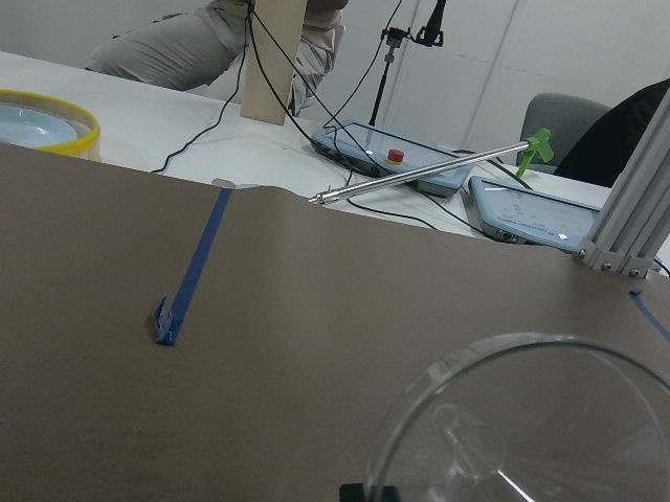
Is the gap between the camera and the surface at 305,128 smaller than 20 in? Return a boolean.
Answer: false
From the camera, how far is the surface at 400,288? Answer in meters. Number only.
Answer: 0.382
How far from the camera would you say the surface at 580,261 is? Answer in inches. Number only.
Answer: 19.5
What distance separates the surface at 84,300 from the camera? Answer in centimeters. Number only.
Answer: 28.8
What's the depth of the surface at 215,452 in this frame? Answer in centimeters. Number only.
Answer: 22.2
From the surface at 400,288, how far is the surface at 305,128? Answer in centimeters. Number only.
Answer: 71.6
